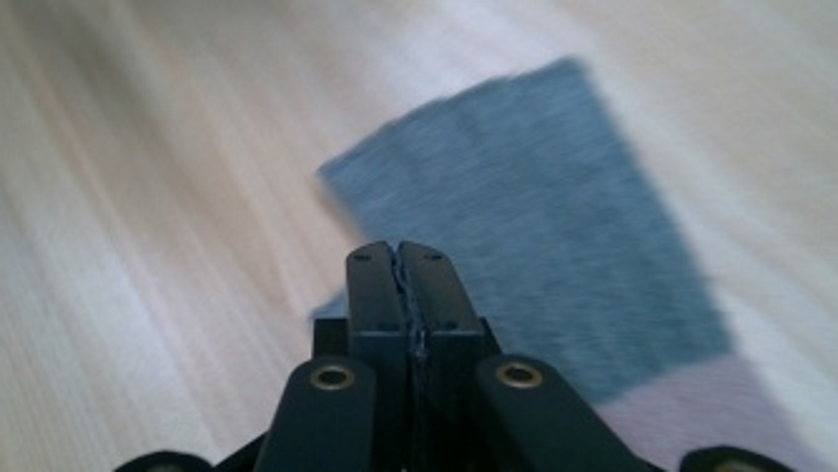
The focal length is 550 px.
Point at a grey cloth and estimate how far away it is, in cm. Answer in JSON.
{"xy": [498, 179], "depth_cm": 17.0}
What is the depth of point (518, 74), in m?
0.182
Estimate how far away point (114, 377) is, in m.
0.169
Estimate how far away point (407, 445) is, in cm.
7.9
